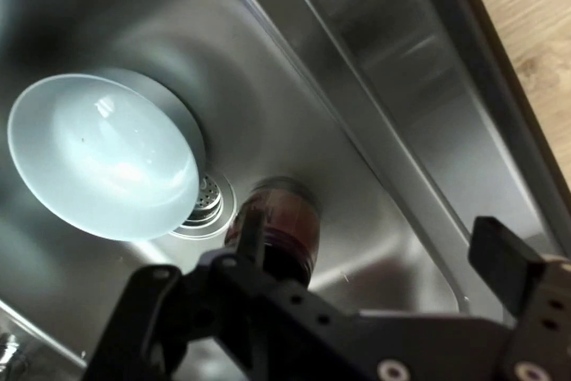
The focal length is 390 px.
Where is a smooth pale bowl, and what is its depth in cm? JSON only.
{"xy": [104, 159], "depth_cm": 43.6}
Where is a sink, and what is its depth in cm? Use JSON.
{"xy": [241, 106], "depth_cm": 38.7}
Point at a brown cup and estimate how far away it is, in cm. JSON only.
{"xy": [288, 216], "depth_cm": 38.4}
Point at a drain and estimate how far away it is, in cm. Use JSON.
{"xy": [212, 196], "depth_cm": 45.4}
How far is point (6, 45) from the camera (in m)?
0.306
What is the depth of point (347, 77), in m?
0.217
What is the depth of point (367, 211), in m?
0.429
